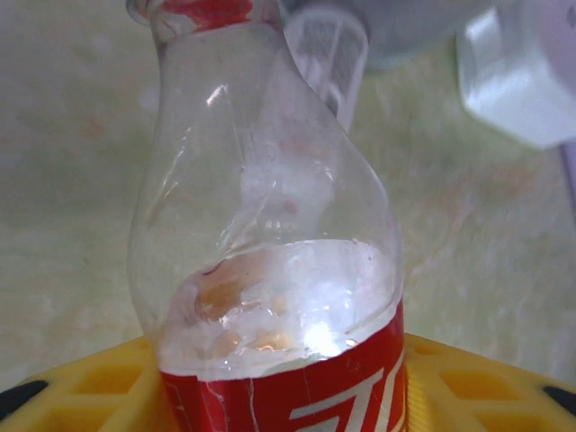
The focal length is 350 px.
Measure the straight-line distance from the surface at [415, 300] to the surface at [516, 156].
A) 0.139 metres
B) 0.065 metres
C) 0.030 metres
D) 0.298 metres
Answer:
D) 0.298 metres
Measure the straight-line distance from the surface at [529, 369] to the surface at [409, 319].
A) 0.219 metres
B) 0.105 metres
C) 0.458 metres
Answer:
A) 0.219 metres
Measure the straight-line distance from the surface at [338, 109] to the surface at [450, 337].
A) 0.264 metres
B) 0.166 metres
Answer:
A) 0.264 metres
